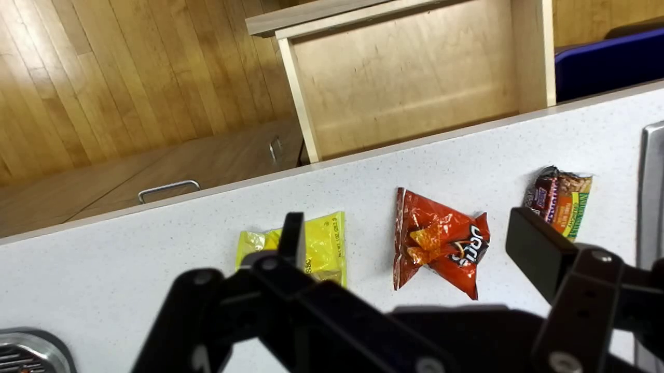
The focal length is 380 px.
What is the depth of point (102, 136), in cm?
147.7
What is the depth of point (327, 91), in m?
0.611
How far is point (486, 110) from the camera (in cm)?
62.3
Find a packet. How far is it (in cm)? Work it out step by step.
Location: (441, 237)
Edges: (395, 238), (486, 249)
Apparent size = √((486 − 395)² + (249 − 238)²) = 92 px
Real size ≈ 11.1 cm
Distance = focal length × real size ÷ apparent size = 380 × 11.1 ÷ 92 = 45.8 cm
